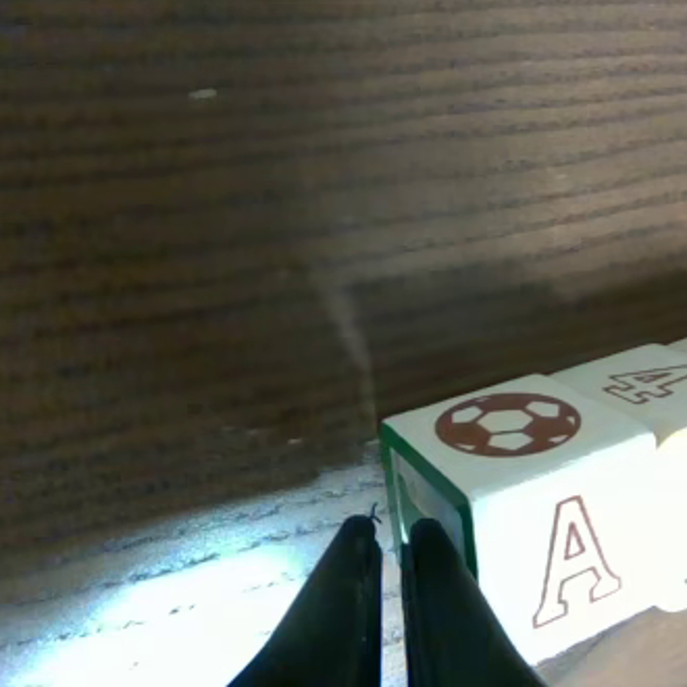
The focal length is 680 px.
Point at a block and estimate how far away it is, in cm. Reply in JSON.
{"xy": [515, 461], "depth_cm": 8.9}
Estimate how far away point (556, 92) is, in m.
0.112
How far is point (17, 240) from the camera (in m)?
0.084
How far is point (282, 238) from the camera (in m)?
0.097
